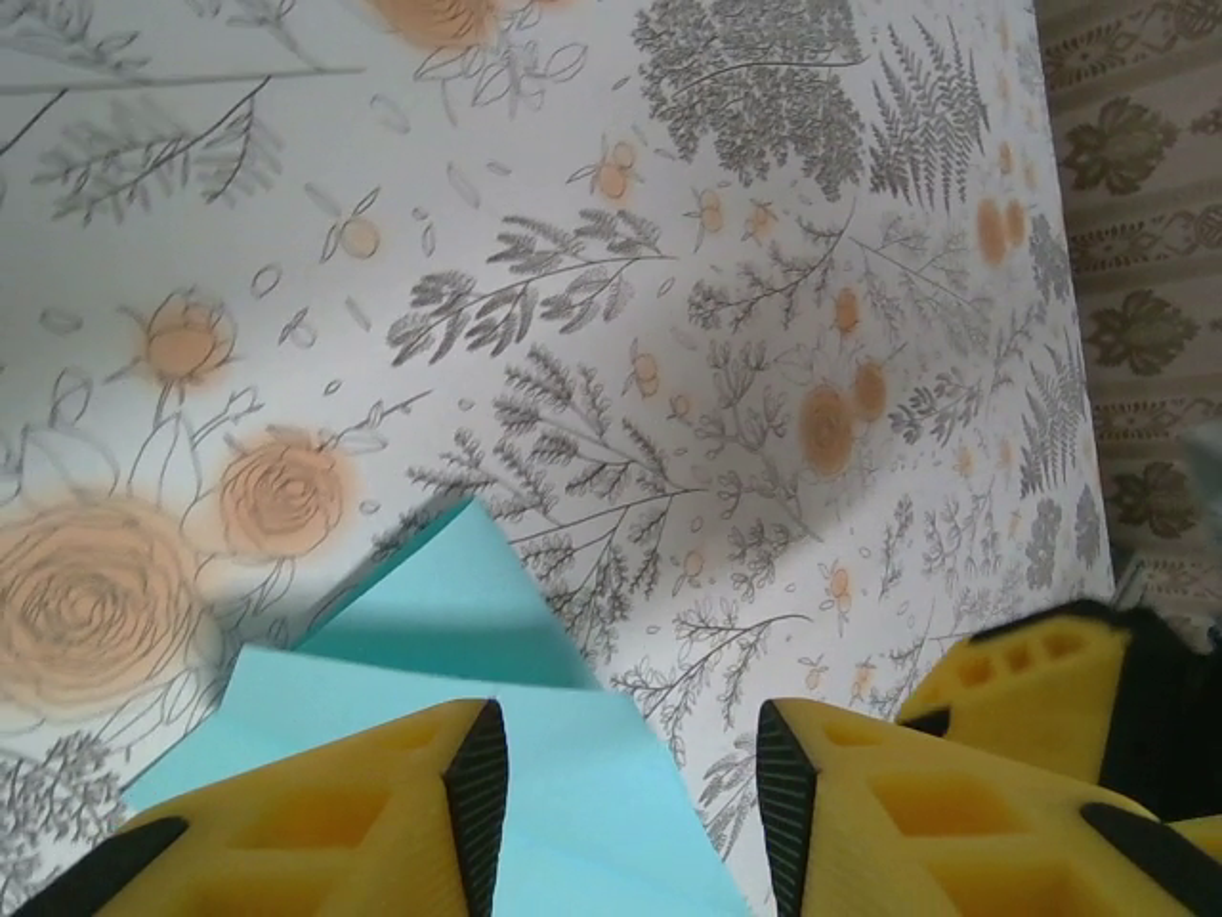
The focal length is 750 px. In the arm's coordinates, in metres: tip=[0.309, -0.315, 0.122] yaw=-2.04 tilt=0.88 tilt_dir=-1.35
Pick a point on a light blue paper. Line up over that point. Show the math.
Light blue paper: pixel (455, 610)
Spot straight below the gripper: (320, 634)
Gap right in the image ≈ 0.035 m
Gap up in the image ≈ 0.002 m
Image right, in the arm's axes = (cos(yaw), sin(yaw)) = (cos(-2.04), sin(-2.04)) = (-0.452, -0.892)
Image up, in the arm's axes = (-sin(yaw), cos(yaw)) = (0.892, -0.452)
Move = gap right * image right + gap up * image up = 0.035 * (-0.452, -0.892) + 0.002 * (0.892, -0.452) = (-0.014, -0.032) m
Target = tip + move = (0.309, -0.315) + (-0.014, -0.032) = (0.295, -0.347) m
Length of the move = sqrt((-0.014)^2 + (-0.032)^2) = 0.035 m
Lined up before moving (within 0.02 m)? 0.035 >= 0.02, so no
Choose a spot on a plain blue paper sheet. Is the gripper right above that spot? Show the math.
Plain blue paper sheet: pixel (604, 835)
Spot straight below the gripper: (320, 634)
Gap right in the image ≈ 0.085 m
Gap up in the image ≈ -0.071 m
Image right, in the arm's axes = (cos(yaw), sin(yaw)) = (cos(-2.04), sin(-2.04)) = (-0.452, -0.892)
Image up, in the arm's axes = (-sin(yaw), cos(yaw)) = (0.892, -0.452)
Move = gap right * image right + gap up * image up = 0.085 * (-0.452, -0.892) + (-0.071) * (0.892, -0.452) = (-0.102, -0.044) m
Target = tip + move = (0.309, -0.315) + (-0.102, -0.044) = (0.207, -0.359) m
Length of the move = sqrt((-0.102)^2 + (-0.044)^2) = 0.111 m
Lined up (within 0.02 m)? 0.111 >= 0.02, so no
